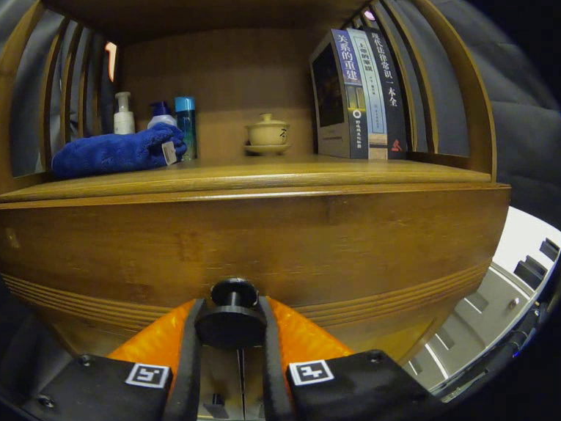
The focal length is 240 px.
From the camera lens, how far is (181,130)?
0.399 metres

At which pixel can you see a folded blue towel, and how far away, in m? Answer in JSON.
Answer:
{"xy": [118, 152], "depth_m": 0.227}

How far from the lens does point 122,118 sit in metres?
0.373

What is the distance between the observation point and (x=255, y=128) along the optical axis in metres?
0.395

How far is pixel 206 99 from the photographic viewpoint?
443 mm

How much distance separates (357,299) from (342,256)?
1.83 inches

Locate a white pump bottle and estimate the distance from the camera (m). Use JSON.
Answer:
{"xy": [123, 114], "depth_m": 0.373}

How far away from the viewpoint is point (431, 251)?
0.547 ft

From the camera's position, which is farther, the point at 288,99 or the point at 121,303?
the point at 288,99

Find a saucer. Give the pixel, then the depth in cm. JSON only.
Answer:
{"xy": [267, 151], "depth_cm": 40.6}

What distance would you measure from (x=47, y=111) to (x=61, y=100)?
4.5 cm

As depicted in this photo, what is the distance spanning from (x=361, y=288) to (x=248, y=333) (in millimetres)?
92

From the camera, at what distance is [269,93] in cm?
46.0

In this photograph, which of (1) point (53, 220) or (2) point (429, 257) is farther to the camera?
(2) point (429, 257)

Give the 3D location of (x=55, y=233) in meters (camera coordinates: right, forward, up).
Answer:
(-0.159, 0.115, -0.020)

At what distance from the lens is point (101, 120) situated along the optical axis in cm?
33.8

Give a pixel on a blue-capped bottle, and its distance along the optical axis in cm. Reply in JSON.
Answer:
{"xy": [185, 122], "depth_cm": 39.5}

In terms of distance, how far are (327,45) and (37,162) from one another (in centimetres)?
50.2

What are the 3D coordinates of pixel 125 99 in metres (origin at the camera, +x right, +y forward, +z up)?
(-0.306, 0.370, 0.270)

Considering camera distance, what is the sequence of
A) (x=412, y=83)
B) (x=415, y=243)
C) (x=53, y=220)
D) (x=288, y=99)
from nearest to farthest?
(x=53, y=220)
(x=415, y=243)
(x=412, y=83)
(x=288, y=99)

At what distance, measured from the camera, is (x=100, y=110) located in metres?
0.327
